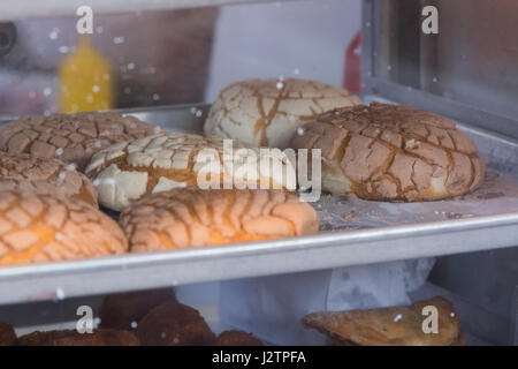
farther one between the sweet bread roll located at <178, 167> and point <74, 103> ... Point <74, 103>
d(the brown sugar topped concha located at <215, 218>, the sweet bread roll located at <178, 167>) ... 0.070 m
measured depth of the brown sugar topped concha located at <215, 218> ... 0.593 m
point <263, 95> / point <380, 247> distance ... 0.224 m
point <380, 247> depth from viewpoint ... 0.586 m
